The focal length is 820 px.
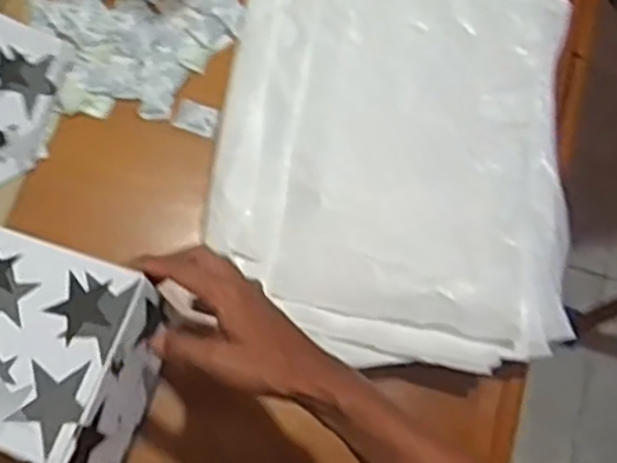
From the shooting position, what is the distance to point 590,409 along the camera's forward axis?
60.11 inches

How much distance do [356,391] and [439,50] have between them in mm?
404

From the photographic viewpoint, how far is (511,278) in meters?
0.745

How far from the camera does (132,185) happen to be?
771 millimetres

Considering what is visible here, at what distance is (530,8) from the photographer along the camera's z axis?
0.825 metres

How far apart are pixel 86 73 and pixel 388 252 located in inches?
13.02

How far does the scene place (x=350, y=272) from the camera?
0.733 meters

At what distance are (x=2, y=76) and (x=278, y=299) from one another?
1.069 ft

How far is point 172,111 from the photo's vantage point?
2.530 feet

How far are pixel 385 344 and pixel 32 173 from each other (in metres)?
0.358

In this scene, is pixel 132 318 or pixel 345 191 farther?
pixel 345 191

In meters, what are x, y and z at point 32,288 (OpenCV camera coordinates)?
(-0.199, 0.041, 0.569)

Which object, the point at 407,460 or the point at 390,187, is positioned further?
the point at 390,187

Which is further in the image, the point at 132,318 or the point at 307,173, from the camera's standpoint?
the point at 307,173

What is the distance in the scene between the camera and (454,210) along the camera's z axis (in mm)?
769

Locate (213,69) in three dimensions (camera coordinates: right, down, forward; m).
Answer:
(-0.092, -0.157, 0.787)

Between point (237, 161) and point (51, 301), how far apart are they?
0.817 ft

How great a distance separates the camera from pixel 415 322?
0.721m

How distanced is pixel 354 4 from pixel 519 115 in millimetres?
185

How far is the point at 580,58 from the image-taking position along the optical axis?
850 mm

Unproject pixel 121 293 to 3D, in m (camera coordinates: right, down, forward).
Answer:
(-0.131, 0.044, 0.560)
